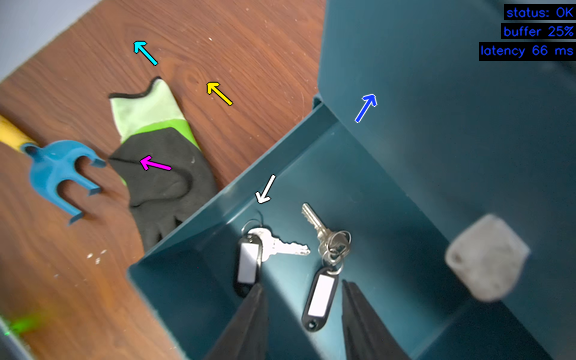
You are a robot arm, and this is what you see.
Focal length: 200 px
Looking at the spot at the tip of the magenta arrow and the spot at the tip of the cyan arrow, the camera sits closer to the spot at the tip of the magenta arrow.
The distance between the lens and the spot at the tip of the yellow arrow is 30.1 cm.
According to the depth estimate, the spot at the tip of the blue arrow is 8.2 cm from the camera.
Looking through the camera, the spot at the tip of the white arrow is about 19.3 cm away.
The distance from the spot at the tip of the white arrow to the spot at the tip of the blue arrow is 13.7 cm.
